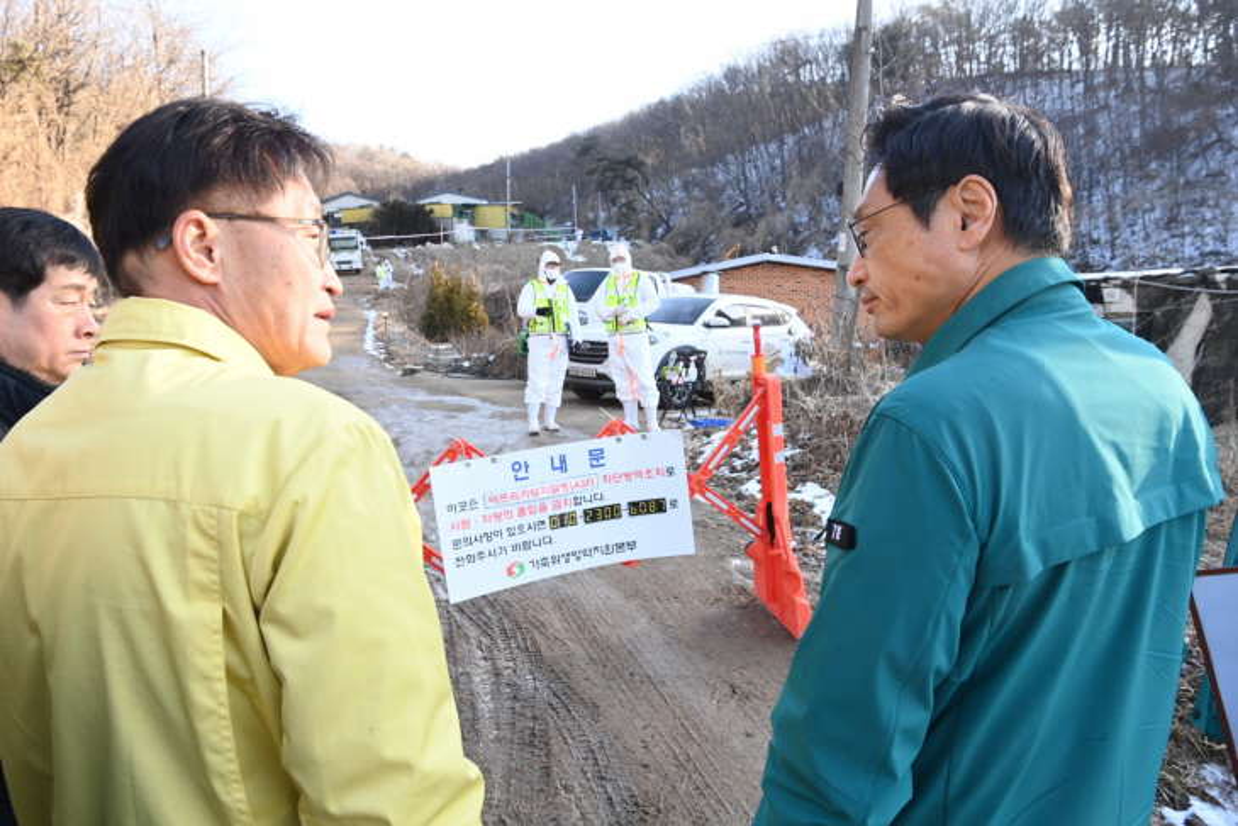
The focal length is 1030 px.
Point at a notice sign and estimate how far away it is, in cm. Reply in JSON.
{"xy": [562, 509], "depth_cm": 437.1}
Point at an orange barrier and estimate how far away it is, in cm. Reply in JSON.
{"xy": [770, 507], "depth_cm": 469.8}
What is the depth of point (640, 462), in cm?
447.5
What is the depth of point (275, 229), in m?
2.478
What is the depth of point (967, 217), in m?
2.550
